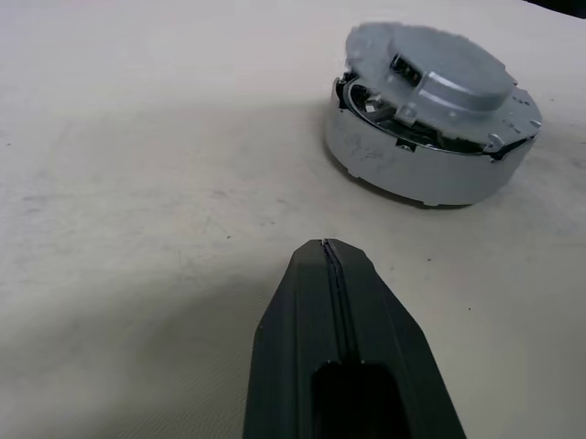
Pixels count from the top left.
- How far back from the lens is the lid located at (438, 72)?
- ~5.2in
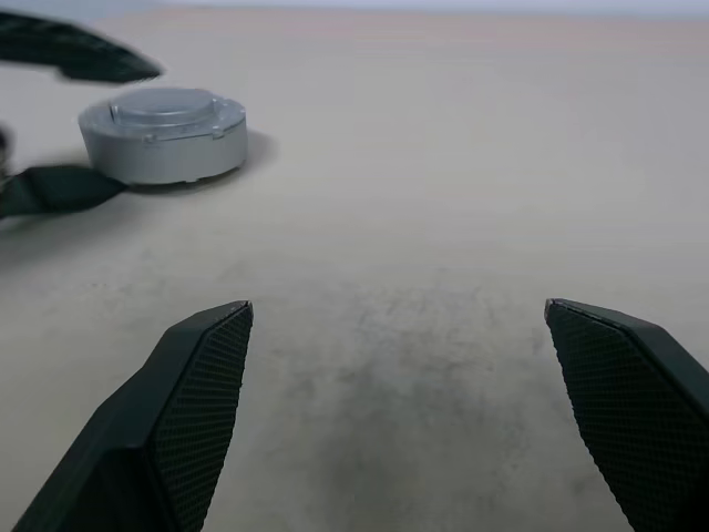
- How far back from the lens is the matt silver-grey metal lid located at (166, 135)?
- ~8.8in
